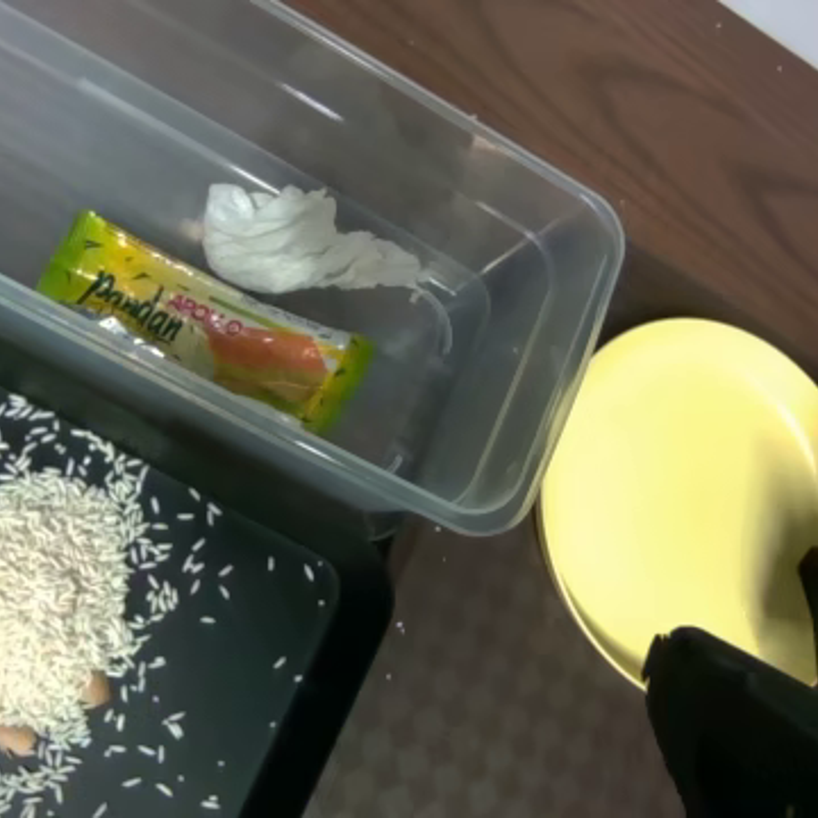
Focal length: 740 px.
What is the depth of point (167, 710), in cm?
29.0
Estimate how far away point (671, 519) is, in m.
0.36
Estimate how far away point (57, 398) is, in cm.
29.9
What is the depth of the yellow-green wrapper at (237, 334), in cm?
30.3
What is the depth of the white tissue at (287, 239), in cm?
32.2
